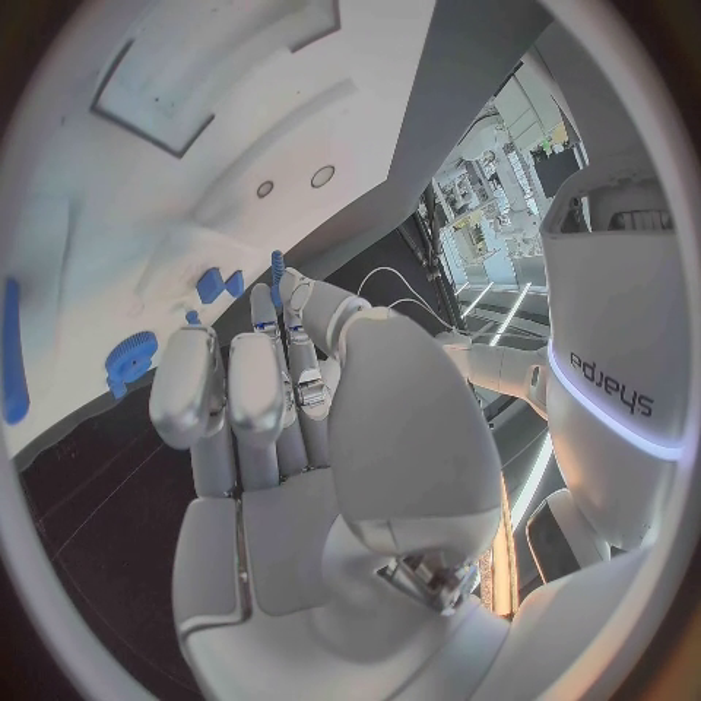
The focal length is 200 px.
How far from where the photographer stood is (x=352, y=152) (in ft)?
0.424

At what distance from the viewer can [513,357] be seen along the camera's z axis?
349mm

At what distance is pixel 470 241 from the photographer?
2.470 metres

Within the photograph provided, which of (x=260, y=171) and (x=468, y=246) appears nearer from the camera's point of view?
(x=260, y=171)

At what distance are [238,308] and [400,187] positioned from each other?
322 mm

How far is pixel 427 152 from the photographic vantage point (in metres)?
0.199

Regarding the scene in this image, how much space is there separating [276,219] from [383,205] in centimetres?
24.0

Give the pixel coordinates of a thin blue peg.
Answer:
(276, 275)

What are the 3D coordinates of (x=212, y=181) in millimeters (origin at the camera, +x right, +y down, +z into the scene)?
(-68, -70, 74)

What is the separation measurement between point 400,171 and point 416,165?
0.115 ft

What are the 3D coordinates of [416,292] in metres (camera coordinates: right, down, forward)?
(0.260, -0.161, 0.659)

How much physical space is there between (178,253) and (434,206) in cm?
69.3

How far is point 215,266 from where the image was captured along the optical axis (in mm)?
142

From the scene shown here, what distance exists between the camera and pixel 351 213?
26.4 cm

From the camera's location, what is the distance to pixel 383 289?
65.1cm

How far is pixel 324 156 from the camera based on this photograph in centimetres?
11.5

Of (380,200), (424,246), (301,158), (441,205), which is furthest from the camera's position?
(441,205)

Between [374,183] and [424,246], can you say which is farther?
[424,246]
